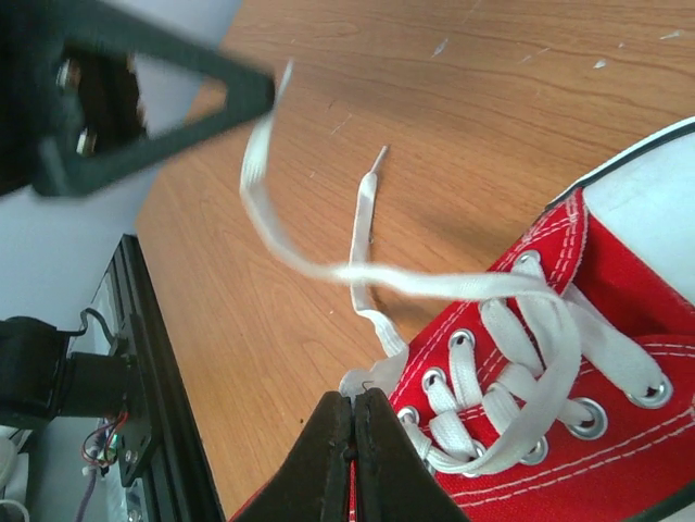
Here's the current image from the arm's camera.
Is the shoe at <541, 397> on the gripper's right or left side?
right

Distance the end effector must still advance to draw level with the shoe at <541, 397>?
approximately 1.1 cm

